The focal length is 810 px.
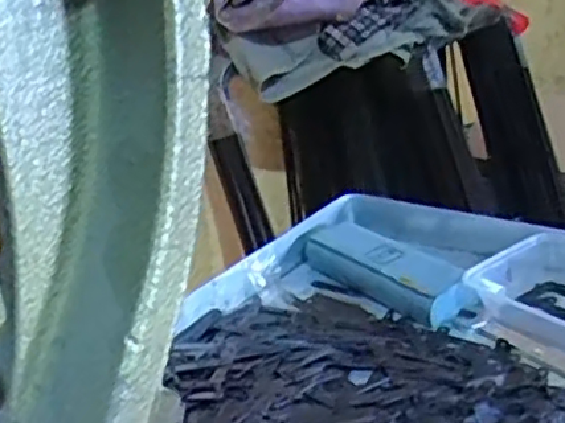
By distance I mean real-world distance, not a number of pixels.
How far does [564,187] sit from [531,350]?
1.35m

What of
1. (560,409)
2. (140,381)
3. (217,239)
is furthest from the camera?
(217,239)

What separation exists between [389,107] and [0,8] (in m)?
1.50

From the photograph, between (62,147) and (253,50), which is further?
(253,50)

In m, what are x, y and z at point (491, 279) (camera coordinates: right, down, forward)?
(0.169, 0.055, 0.665)

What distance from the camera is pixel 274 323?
0.65 m

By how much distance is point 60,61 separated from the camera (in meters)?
0.20

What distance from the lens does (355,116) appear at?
170.8cm

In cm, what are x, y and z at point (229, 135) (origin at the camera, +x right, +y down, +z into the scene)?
(-10.1, -14.4, 153.2)

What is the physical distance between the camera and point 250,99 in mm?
1772

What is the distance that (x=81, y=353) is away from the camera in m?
0.20

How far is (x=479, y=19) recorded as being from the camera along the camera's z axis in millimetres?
1547

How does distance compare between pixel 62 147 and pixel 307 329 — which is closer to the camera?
pixel 62 147

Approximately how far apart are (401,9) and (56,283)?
4.496 feet

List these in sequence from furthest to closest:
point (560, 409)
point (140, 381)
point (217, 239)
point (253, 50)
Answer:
point (217, 239), point (253, 50), point (560, 409), point (140, 381)

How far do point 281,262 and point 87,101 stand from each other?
0.53m

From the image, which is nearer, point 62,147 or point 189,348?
point 62,147

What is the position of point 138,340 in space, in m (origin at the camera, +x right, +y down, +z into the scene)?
(-0.035, 0.031, 0.194)

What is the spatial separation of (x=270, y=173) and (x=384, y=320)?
1.28m

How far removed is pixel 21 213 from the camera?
19.6 cm

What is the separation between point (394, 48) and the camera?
1498 mm

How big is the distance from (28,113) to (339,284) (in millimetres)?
541

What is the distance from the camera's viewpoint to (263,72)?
4.942 feet
